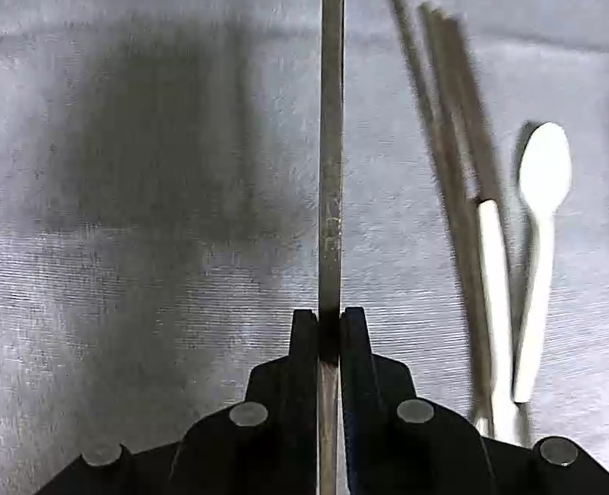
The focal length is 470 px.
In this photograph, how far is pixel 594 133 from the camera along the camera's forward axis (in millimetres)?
249

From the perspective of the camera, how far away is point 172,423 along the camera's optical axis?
195 millimetres

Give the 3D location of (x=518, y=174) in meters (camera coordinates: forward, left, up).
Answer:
(0.236, -0.118, 0.038)

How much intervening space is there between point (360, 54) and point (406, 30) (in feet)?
0.11

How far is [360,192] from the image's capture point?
0.722 feet

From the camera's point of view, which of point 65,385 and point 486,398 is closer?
point 65,385

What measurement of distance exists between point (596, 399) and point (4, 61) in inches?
15.17

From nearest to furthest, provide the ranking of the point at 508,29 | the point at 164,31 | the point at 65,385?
the point at 65,385 < the point at 164,31 < the point at 508,29

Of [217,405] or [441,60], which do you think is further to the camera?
[441,60]

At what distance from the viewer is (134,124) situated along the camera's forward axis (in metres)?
0.21

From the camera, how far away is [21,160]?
19.4 cm

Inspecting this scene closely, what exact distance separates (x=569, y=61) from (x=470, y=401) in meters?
0.22

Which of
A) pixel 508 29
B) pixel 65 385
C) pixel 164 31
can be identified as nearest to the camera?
pixel 65 385

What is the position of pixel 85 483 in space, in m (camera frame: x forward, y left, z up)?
(0.065, 0.037, -0.041)

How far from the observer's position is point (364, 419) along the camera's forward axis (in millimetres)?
83

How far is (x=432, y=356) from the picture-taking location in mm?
217

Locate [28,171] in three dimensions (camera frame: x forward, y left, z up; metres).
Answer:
(0.194, 0.133, 0.033)

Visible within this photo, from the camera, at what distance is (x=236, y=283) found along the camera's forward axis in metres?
0.21

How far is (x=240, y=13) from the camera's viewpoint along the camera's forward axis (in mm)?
220

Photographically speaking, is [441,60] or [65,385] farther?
[441,60]

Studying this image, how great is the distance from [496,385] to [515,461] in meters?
0.17

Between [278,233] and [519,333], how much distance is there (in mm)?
137

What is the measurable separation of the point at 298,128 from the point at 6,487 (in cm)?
23.5
